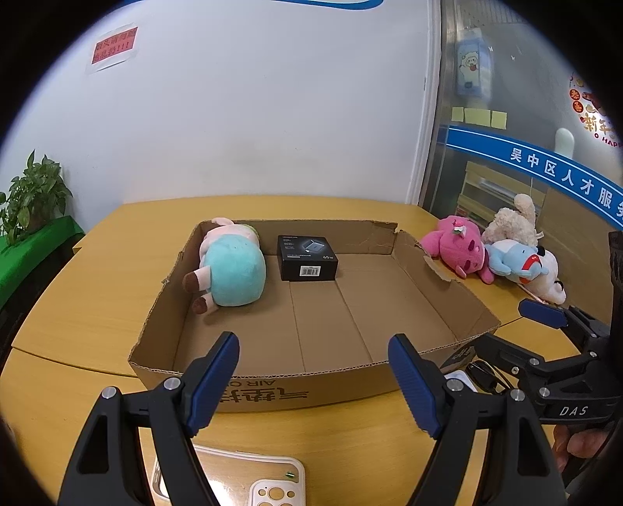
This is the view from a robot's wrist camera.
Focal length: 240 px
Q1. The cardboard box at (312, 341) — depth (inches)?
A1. About 12.4 in.

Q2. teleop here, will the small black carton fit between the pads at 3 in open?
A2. Nope

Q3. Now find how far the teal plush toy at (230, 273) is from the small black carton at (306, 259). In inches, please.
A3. Somewhere around 5.9 in.

